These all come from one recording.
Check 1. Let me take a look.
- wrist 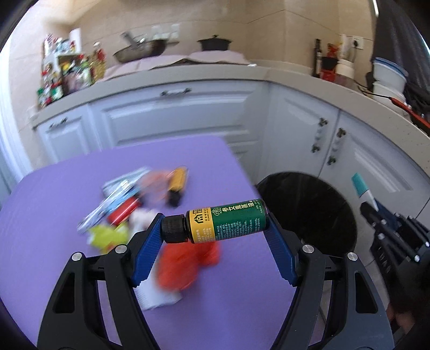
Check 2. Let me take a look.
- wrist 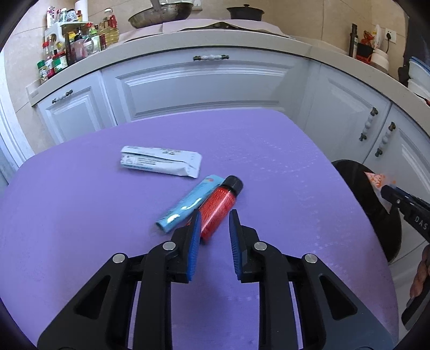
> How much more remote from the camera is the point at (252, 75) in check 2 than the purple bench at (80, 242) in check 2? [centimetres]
Approximately 40.0 cm
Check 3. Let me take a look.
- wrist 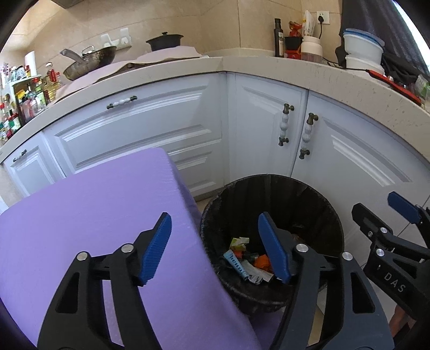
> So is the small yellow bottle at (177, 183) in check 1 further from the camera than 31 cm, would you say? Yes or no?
No
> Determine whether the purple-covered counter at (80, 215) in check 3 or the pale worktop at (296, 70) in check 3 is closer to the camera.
The purple-covered counter
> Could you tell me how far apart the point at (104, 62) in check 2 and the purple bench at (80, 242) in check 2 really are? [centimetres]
Approximately 54.6 cm
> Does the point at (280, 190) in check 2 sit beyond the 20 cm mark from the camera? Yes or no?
No
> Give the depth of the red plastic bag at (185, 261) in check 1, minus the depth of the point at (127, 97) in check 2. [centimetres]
-36.7 cm
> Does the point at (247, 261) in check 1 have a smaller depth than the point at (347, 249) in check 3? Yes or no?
Yes
